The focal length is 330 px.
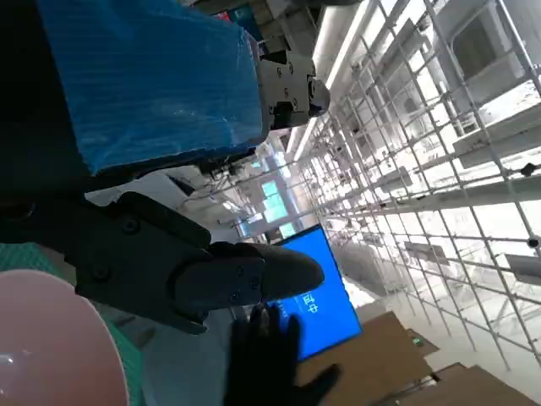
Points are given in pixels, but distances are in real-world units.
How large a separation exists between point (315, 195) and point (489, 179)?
3020 mm

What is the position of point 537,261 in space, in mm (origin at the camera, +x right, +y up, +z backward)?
(2463, -520, -3017)

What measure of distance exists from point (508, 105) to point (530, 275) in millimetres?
1637

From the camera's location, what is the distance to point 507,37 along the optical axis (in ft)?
8.277

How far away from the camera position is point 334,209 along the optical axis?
604.7cm

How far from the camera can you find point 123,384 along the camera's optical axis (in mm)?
319

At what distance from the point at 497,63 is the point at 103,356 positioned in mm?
3351

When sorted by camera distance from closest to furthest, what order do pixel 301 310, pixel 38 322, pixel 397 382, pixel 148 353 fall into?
pixel 38 322, pixel 148 353, pixel 301 310, pixel 397 382

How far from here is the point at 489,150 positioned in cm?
305.3

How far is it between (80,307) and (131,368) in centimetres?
27.8

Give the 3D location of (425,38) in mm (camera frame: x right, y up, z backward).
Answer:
(1556, 1659, -3269)

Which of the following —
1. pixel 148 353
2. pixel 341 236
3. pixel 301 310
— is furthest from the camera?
pixel 341 236

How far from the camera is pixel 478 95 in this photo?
2968mm

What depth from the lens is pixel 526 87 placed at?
253.6 cm

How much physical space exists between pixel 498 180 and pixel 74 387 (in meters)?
3.635

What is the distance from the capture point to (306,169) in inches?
228.68

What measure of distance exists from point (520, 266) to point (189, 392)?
3477mm

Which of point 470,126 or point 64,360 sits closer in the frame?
point 64,360

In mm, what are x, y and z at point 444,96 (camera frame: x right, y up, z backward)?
(1761, 1100, -3313)

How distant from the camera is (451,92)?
321.4 centimetres

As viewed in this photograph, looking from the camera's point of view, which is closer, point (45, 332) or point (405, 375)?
point (45, 332)

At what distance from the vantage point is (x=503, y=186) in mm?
2998

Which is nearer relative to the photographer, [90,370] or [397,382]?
[90,370]
